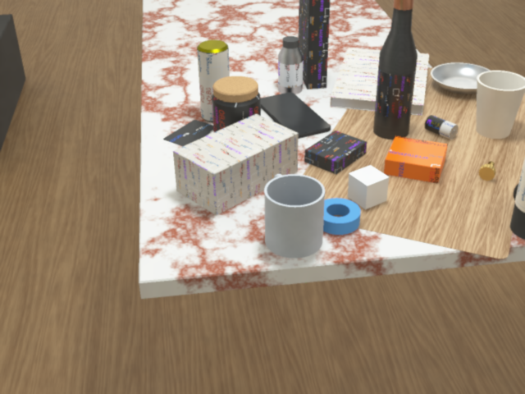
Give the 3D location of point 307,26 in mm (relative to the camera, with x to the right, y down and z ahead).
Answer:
(81, -309, 1284)

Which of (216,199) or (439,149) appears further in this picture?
(439,149)

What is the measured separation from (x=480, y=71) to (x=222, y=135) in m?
0.588

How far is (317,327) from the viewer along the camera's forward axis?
1853 millimetres

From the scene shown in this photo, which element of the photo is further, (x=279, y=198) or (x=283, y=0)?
(x=283, y=0)

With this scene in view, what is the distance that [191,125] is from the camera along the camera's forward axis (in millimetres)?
1223

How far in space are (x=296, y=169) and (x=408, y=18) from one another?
0.938 feet

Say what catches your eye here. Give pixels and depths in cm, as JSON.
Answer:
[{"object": "block", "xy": [367, 187], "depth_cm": 98.2}, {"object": "phone", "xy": [294, 115], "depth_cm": 123.4}]

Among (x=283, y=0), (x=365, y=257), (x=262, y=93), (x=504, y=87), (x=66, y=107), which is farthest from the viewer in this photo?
(x=66, y=107)

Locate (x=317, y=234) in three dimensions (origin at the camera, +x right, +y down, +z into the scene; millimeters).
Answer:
(70, 48, 906)

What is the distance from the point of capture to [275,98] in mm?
1293

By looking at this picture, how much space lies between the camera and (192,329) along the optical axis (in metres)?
1.854

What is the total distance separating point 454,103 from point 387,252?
18.59 inches

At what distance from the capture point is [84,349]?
1799 mm

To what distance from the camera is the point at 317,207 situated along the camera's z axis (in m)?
0.882

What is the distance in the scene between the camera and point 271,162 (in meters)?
1.034

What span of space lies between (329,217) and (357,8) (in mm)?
926

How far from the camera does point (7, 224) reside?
226.3cm
